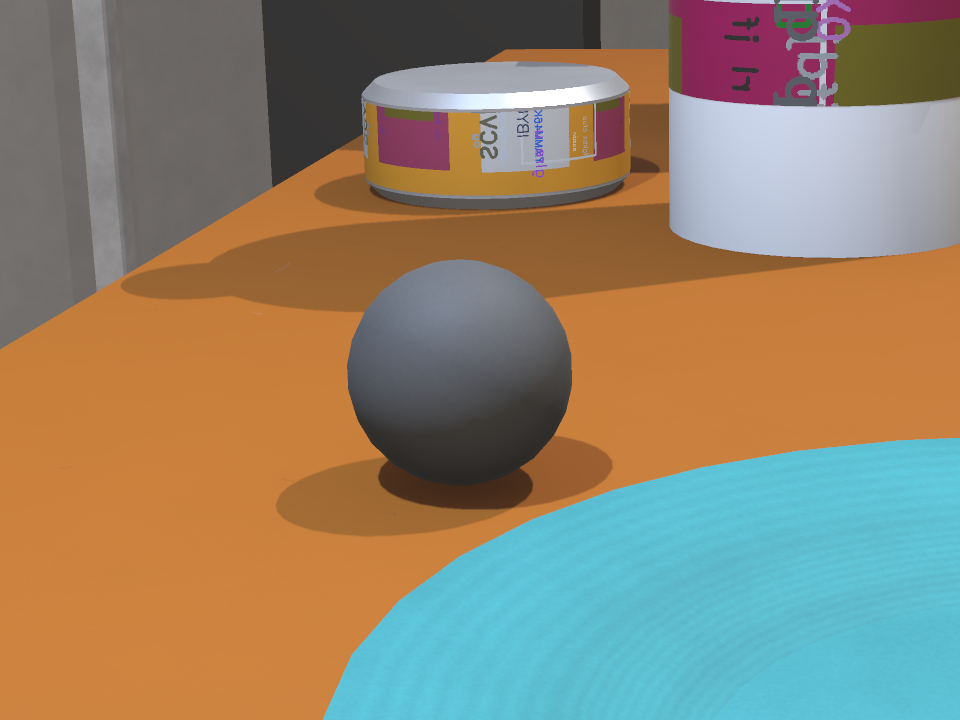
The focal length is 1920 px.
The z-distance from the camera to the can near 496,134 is fifty-seven centimetres.
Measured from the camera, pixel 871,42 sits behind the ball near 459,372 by seventeen centimetres.
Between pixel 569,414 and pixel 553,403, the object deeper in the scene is pixel 569,414.
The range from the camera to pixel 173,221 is three hundred ten centimetres.
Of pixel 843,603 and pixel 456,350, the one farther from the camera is pixel 456,350.
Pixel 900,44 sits forty-nine centimetres from the camera.
